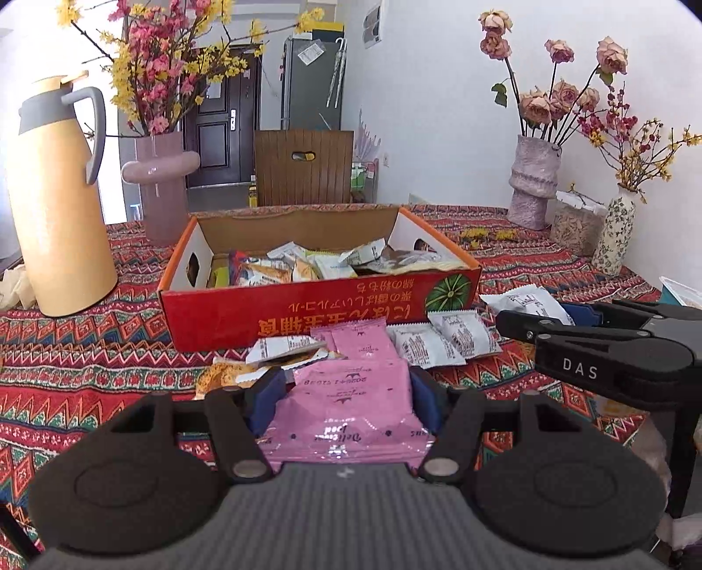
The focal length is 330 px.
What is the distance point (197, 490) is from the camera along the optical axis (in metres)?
0.048

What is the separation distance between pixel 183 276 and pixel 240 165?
4633 mm

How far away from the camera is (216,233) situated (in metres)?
0.458

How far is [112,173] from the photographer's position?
2.094 meters

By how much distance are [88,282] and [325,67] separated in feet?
10.098

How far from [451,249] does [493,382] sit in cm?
17.4

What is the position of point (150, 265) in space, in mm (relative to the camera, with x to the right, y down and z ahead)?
(-311, -44, 453)

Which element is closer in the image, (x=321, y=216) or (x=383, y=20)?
(x=321, y=216)

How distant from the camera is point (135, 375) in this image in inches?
9.97

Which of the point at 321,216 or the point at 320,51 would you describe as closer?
the point at 321,216

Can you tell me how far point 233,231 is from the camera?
0.465 metres

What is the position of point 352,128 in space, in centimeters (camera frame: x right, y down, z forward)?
(4.6, -141.4, 257.4)

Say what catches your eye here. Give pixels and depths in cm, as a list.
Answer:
- red cardboard box [320,314]: 30.7 cm
- worktop [88,351]: 27.1 cm
- pink snack packet [349,406]: 11.7 cm

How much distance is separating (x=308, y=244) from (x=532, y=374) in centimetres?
36.9

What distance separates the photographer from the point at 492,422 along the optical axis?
87 mm

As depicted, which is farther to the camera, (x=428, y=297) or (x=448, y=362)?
(x=428, y=297)

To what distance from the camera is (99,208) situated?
33.8 centimetres

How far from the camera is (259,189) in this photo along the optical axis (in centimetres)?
120.9
